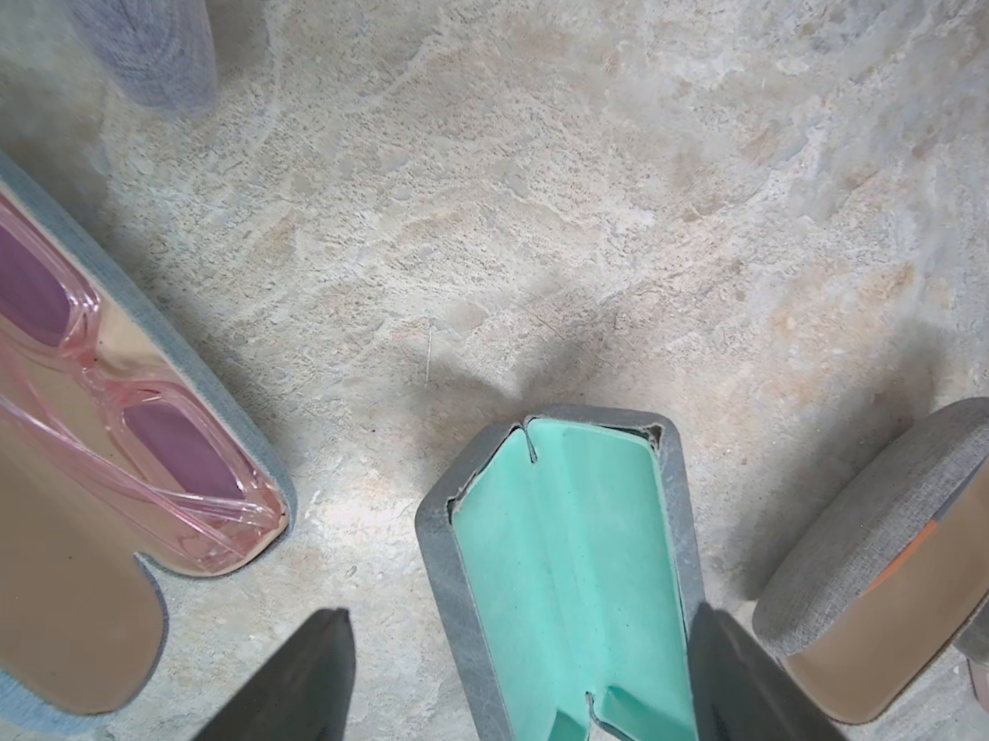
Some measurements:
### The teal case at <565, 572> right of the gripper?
Yep.

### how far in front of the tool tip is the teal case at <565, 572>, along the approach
Approximately 10.5 cm.

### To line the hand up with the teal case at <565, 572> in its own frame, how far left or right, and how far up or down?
Right: 1.8 cm, down: 11.3 cm.

